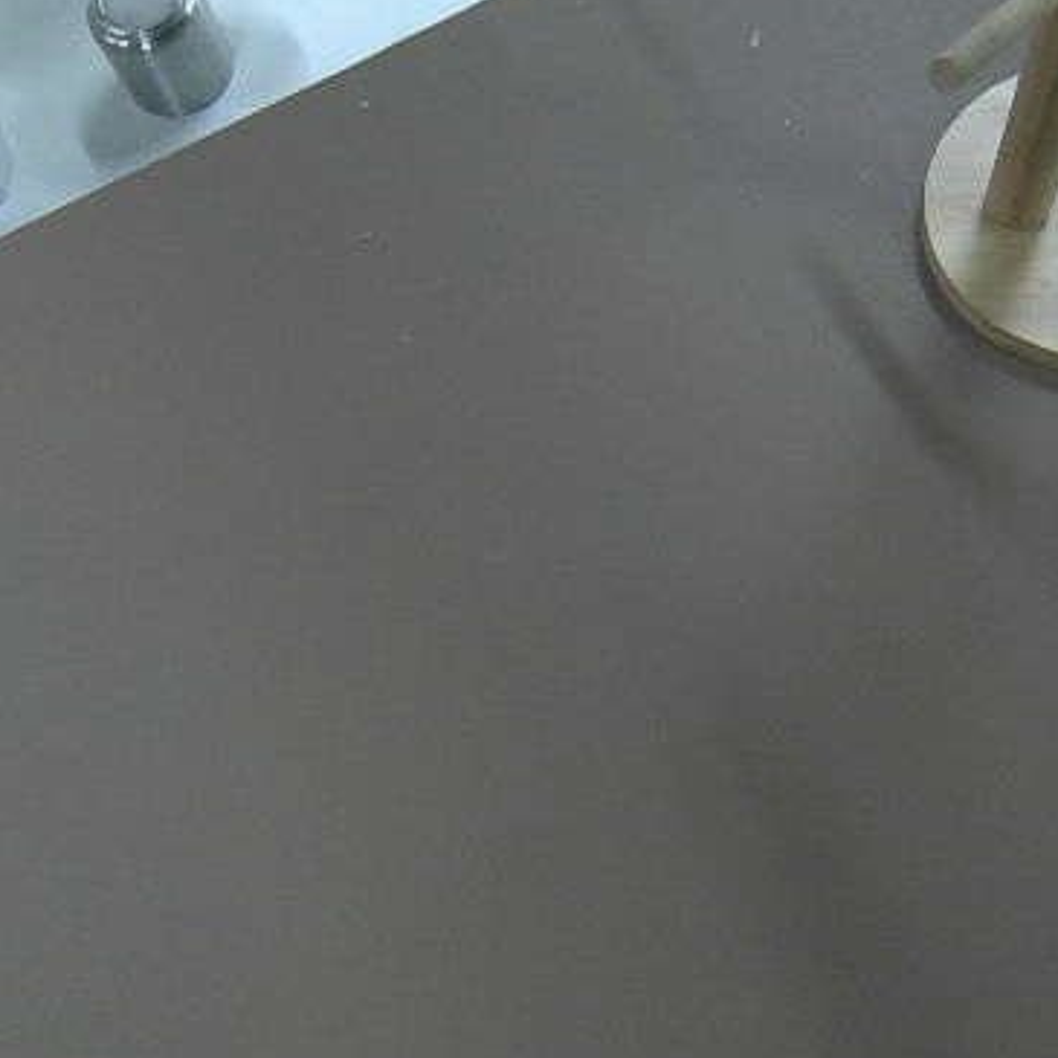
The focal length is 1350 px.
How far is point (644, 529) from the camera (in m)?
0.485
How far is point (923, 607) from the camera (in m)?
0.466
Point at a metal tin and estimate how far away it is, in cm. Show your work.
Location: (157, 30)
Endpoints: (109, 63), (213, 11)
Apparent size = √((213 − 109)² + (63 − 11)²) = 116 px
True size ≈ 5.6 cm
Depth = focal length × true size / apparent size = 1350 × 5.6 / 116 = 65.2 cm
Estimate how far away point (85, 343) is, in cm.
53.1
